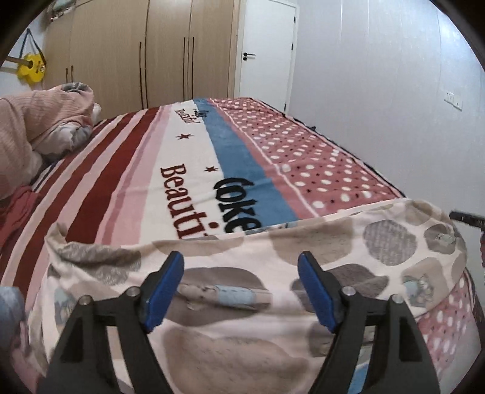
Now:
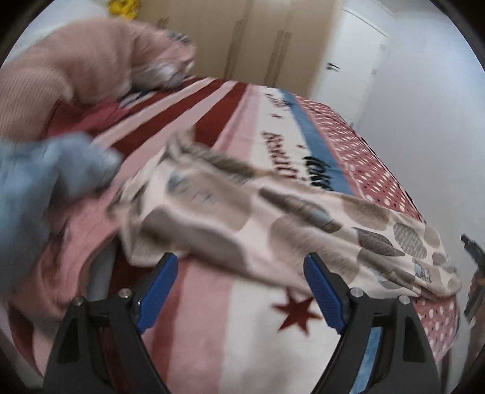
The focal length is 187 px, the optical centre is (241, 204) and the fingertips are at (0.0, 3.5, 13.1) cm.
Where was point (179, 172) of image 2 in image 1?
[62, 288]
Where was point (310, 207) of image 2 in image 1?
[215, 289]
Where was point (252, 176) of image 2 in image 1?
[137, 259]
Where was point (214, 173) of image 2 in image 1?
[91, 277]
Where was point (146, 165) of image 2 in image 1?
[41, 282]
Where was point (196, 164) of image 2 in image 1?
[74, 270]
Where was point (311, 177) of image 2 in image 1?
[224, 216]
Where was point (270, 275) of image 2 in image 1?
out of view
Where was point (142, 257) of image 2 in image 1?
out of view
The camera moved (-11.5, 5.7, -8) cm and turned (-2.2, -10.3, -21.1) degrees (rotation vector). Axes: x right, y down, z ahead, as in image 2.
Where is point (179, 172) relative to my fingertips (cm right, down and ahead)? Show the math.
Match in image 1: (62, 288)
Lens distortion: too large to triangulate
Estimated depth ≈ 23.6 cm
Right of the camera ≈ -8.2 cm
Down from the camera ≈ -4.2 cm
From the fingertips = (right, down, depth) - fingertips = (-8.2, -4.2, 23.6) - (0.0, 3.5, 13.1) = (-8.2, -7.7, 10.5) cm
Is that point where the fingertips would close? no
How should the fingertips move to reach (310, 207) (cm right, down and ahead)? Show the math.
Match in image 1: (215, 289)
Lens distortion: too large to triangulate
Estimated depth ≈ 24.3 cm
Right of the camera ≈ 9.5 cm
Down from the camera ≈ 0.5 cm
From the fingertips = (right, down, depth) - fingertips = (9.5, 0.5, 24.3) - (0.0, 3.5, 13.1) = (9.5, -3.0, 11.2) cm
Is that point where the fingertips would close? no
